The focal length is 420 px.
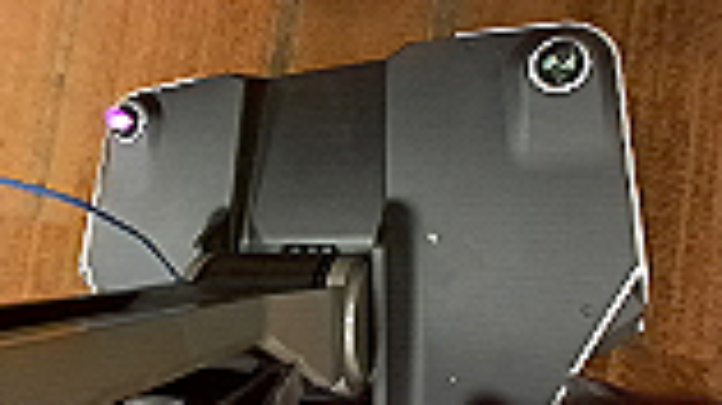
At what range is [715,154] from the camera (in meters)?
0.58

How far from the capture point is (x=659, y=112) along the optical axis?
602 mm

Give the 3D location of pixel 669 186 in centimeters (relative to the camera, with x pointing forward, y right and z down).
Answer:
(59.2, 44.5, -2.3)

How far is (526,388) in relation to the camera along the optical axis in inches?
13.87

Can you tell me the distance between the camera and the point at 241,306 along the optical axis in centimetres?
24.9

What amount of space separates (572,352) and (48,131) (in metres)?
1.22

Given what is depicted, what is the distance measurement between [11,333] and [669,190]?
0.72 m

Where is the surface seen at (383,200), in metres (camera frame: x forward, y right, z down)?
(0.429, 0.024, -0.002)

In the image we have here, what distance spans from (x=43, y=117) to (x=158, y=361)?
115.4cm

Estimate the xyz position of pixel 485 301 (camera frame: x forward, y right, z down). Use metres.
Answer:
(0.375, 0.113, 0.090)

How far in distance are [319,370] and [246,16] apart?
76.8 cm

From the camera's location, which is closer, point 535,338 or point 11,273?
point 535,338

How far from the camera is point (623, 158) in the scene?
0.37 m

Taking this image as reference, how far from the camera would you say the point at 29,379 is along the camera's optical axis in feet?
0.48

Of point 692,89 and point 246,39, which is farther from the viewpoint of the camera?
point 246,39

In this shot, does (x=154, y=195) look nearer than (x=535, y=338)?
No

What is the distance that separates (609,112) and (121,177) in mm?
581

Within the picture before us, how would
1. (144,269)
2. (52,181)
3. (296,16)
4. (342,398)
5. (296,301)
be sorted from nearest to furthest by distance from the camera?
(296,301) → (342,398) → (144,269) → (296,16) → (52,181)

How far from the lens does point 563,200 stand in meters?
0.38

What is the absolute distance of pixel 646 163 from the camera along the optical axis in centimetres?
60.3

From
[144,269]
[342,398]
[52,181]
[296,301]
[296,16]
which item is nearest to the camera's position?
[296,301]

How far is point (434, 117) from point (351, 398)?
28.2cm

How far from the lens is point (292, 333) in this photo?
0.979ft
